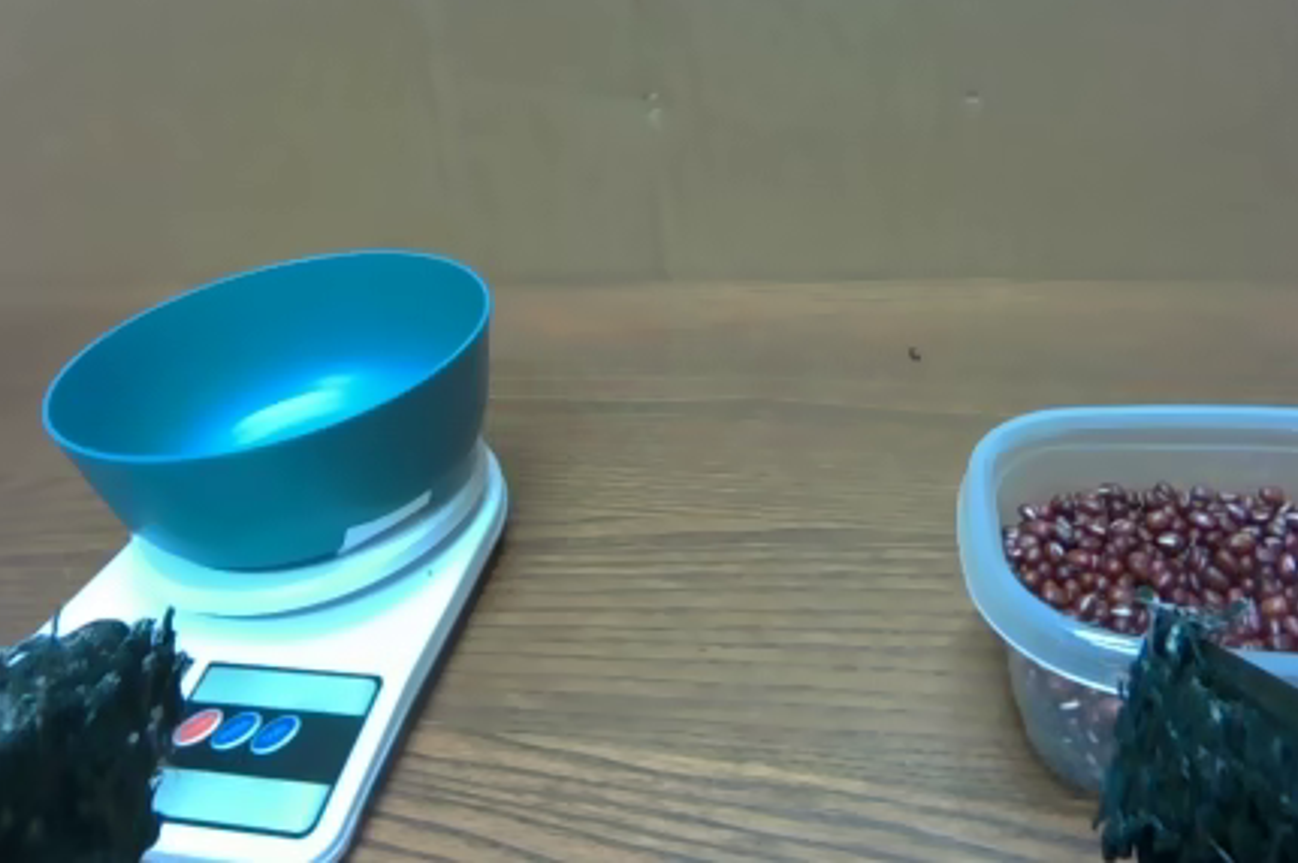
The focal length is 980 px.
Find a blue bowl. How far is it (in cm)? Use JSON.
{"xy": [273, 360], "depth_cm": 44.6}
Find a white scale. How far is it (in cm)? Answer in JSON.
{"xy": [318, 638], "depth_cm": 34.1}
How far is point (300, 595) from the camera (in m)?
0.344
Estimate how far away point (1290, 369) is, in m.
0.474
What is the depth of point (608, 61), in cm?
60.5
